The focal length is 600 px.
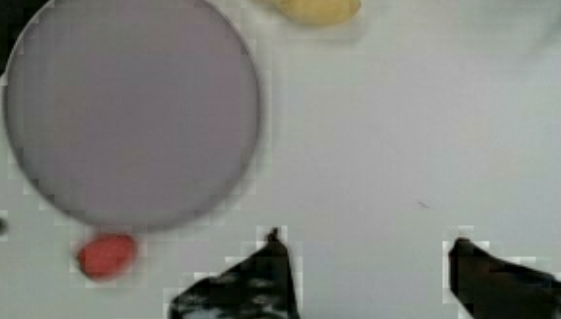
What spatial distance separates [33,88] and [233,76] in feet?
0.543

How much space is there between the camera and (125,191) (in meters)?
0.499

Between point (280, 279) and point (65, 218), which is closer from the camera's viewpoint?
point (280, 279)

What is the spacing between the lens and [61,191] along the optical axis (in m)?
0.494

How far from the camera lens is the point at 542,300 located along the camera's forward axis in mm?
133

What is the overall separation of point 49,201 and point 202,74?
0.168m

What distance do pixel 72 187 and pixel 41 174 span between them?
2.8cm

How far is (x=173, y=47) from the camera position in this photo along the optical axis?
1.648ft

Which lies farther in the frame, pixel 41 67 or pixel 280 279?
pixel 41 67

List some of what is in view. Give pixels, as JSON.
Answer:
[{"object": "round lilac plate", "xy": [132, 100]}, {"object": "small red strawberry", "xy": [107, 255]}, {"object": "bare white table", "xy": [437, 125]}]

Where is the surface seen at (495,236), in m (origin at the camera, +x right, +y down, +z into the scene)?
(0.197, 0.070, 0.559)

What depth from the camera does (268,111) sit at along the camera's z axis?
0.528 metres

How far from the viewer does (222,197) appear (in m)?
0.518

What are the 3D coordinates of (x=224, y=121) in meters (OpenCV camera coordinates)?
(-0.048, -0.032, 0.511)

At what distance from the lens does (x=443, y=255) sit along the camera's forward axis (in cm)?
55.3

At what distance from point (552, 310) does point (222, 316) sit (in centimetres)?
7.0

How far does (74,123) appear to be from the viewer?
491mm
